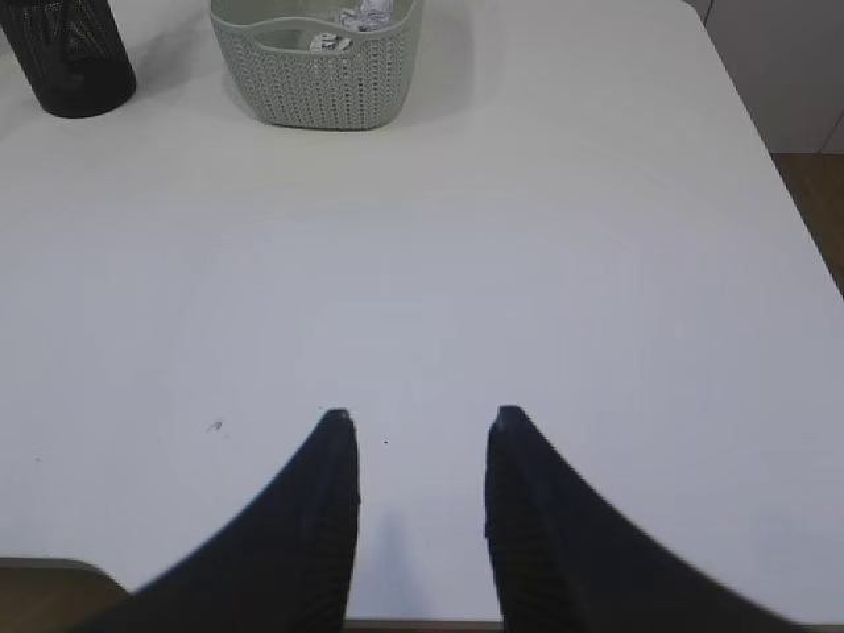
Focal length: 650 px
Operator: Which way, up or down in its own camera frame, should the end effector shift to point directly at the basket at (318, 73)?
(a) up
(b) down
Robot: (a)
Operator: The basket at (318, 73), left or right of the fingertips, and how much?
(a) left: 6 centimeters
(b) right: 6 centimeters
Robot: (a)
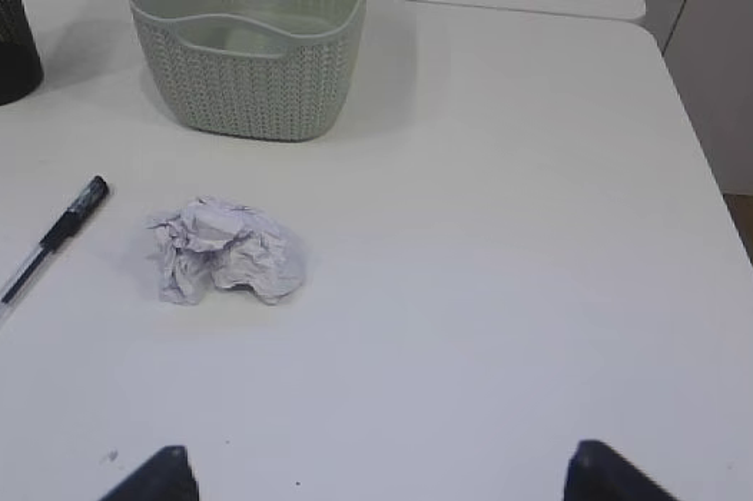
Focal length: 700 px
Operator: The waste paper at (224, 251), left or right of the fingertips, and how much?
(a) left: 8 centimeters
(b) right: 8 centimeters
Robot: (a)
